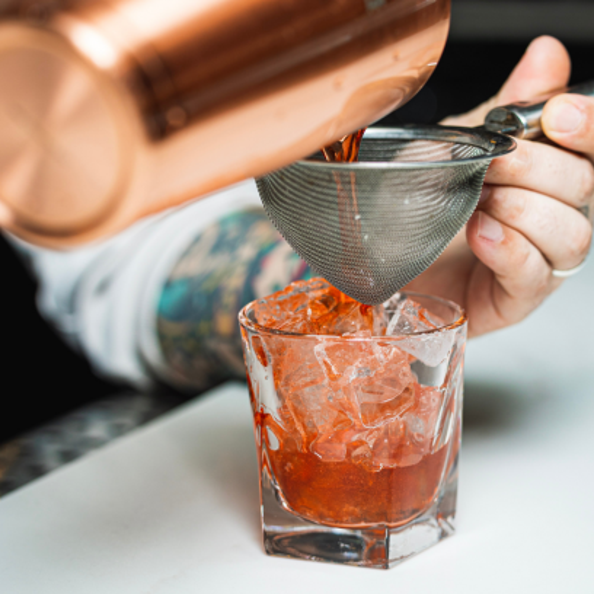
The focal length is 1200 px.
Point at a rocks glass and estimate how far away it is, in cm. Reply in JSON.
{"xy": [354, 421], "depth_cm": 45.7}
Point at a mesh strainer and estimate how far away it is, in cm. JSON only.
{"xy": [420, 184], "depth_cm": 44.0}
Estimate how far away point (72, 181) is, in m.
0.34
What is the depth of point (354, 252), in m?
0.46
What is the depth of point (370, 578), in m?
0.47
